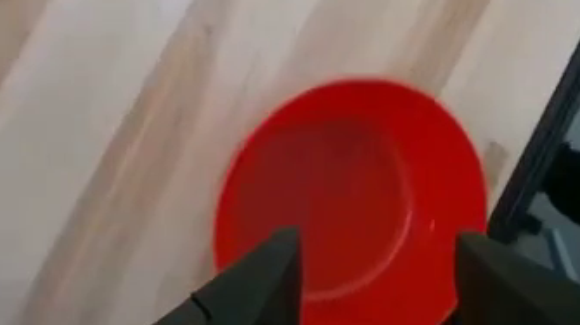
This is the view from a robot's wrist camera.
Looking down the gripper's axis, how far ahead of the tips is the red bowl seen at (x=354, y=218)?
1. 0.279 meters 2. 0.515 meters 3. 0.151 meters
3.
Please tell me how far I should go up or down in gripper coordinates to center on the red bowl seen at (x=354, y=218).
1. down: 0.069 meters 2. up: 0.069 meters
1.
